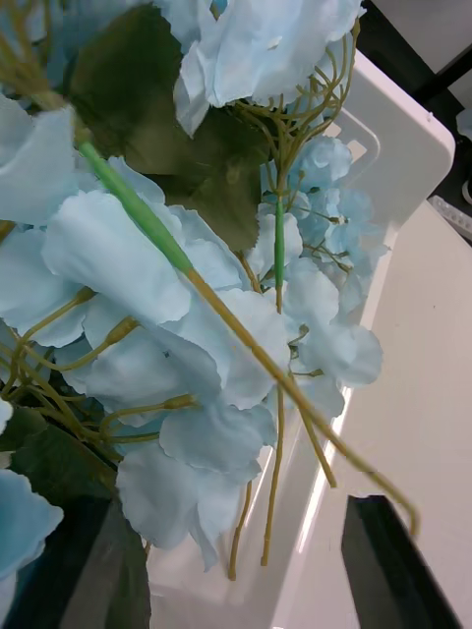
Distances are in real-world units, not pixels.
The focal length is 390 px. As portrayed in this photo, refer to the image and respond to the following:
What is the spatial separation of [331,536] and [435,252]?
1.003 feet

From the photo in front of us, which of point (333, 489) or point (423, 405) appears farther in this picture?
point (423, 405)

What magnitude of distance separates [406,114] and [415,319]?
212 millimetres

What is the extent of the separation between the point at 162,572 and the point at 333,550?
145 millimetres

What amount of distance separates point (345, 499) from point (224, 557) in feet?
0.375

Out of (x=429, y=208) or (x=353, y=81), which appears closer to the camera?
(x=353, y=81)

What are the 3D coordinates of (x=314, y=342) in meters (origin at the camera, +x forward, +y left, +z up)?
(0.217, -0.045, -0.016)

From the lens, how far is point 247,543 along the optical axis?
287 mm

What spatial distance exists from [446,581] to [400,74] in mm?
1810

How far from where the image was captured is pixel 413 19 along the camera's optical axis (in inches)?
60.04

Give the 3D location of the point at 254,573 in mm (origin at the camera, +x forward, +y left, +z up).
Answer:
(285, -15, -194)

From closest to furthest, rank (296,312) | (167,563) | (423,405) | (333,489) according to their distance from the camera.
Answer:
1. (296,312)
2. (167,563)
3. (333,489)
4. (423,405)

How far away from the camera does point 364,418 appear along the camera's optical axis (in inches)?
13.66

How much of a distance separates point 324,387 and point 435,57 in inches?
76.25

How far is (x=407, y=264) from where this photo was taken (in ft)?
1.311

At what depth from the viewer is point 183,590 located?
0.866 ft

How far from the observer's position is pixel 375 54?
1.532m

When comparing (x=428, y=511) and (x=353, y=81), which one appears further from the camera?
(x=428, y=511)

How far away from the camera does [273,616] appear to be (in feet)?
0.939

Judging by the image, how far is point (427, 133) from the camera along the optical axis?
25.2cm

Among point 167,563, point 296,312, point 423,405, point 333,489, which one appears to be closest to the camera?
point 296,312

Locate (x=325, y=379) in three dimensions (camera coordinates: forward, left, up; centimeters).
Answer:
(22.5, -5.4, -3.8)

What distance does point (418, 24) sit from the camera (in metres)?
1.529
